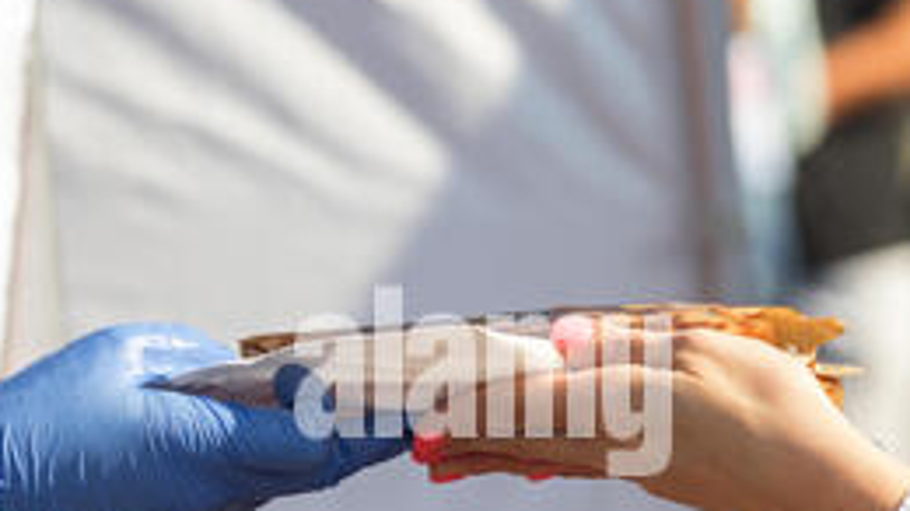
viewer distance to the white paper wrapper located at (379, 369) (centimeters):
104.3
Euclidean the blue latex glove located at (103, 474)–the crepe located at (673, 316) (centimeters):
22.0
